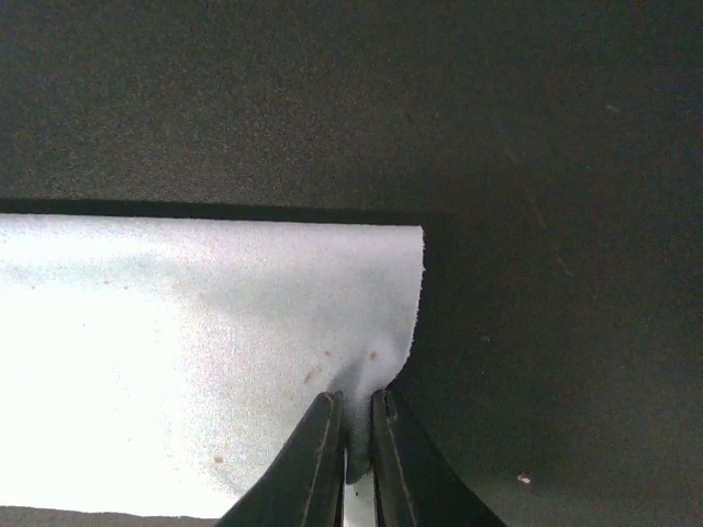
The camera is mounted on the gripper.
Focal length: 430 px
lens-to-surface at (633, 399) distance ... 9.4 cm
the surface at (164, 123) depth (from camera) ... 9.0 cm
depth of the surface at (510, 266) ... 9.1 cm
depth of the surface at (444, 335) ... 9.4 cm
